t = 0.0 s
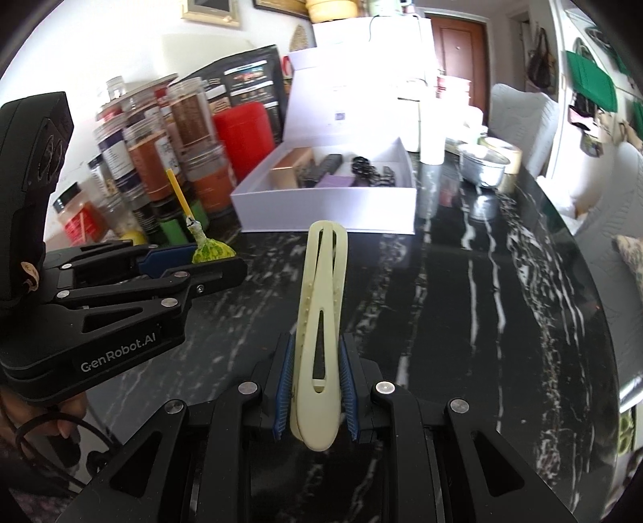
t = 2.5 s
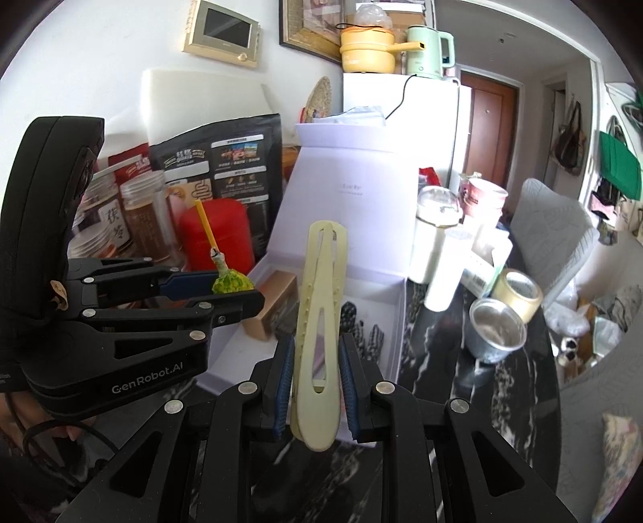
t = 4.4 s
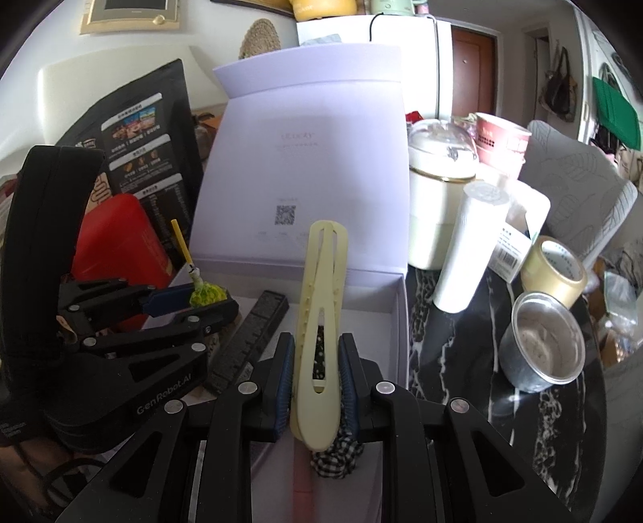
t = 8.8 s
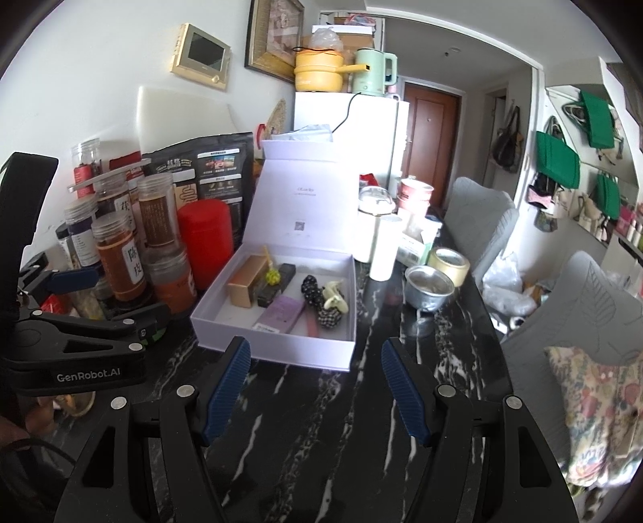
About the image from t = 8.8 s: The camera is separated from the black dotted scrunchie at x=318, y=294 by 392 mm.
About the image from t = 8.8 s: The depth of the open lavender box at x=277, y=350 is 310 mm.
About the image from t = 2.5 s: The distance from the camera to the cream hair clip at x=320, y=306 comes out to 118 mm.
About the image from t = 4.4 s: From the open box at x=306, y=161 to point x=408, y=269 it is 170 mm.
